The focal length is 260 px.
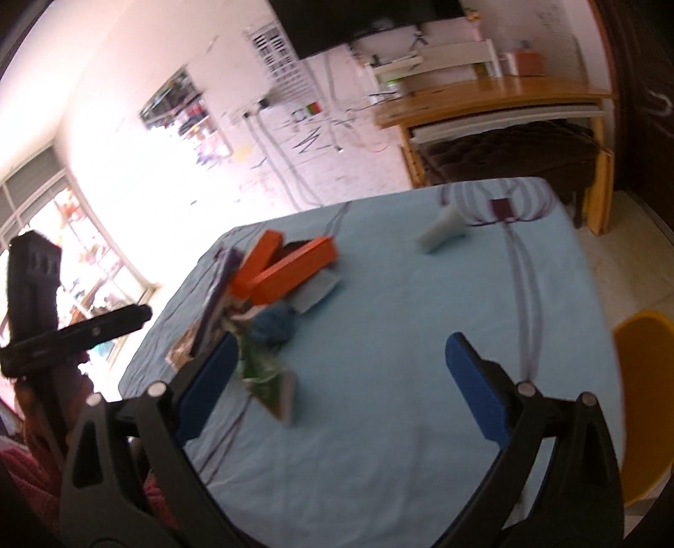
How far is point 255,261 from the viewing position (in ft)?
0.914

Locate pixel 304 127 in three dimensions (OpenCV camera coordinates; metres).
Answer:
(-0.221, -0.826, 1.399)

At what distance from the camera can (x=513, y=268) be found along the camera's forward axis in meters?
0.178

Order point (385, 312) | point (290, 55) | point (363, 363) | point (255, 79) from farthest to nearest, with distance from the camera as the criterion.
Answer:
1. point (255, 79)
2. point (290, 55)
3. point (385, 312)
4. point (363, 363)

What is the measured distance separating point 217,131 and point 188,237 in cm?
110.5

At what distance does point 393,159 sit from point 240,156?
1006mm

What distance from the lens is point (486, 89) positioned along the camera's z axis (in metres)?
0.794

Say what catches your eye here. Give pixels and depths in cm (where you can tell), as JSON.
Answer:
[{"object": "green wrapper", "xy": [269, 379], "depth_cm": 15.7}, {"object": "yellow chair", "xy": [644, 400]}, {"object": "pale cup", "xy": [442, 229], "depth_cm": 22.4}]

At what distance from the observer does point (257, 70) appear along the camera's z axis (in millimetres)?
1157

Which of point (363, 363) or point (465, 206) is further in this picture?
point (465, 206)

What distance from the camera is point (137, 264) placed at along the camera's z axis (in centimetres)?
250.5

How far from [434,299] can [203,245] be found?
93.46 inches

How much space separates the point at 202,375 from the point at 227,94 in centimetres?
176.8

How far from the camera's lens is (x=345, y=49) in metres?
1.051

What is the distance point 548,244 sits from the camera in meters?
0.175

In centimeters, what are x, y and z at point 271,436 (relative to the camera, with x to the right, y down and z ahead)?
(-5.0, 12.4, 15.4)

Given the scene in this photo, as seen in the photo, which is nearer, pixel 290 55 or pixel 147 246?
pixel 290 55

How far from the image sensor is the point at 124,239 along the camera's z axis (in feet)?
7.420
